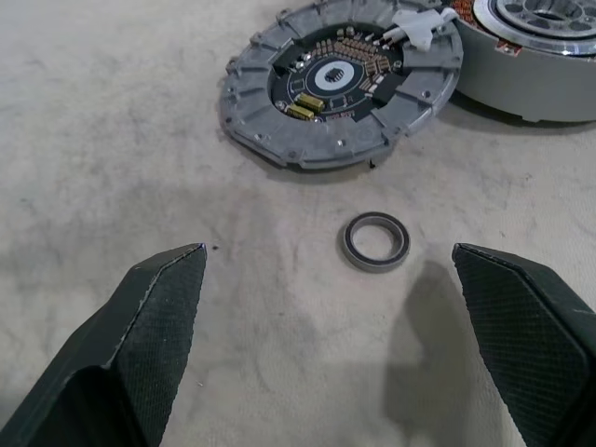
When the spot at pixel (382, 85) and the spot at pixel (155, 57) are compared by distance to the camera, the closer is the spot at pixel (382, 85).
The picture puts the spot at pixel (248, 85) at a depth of 149 millimeters.
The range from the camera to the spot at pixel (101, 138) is 148 millimeters.
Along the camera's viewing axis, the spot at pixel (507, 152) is 136 millimeters out.
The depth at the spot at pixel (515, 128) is 142 millimeters.
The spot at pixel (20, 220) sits 126 millimeters from the camera.
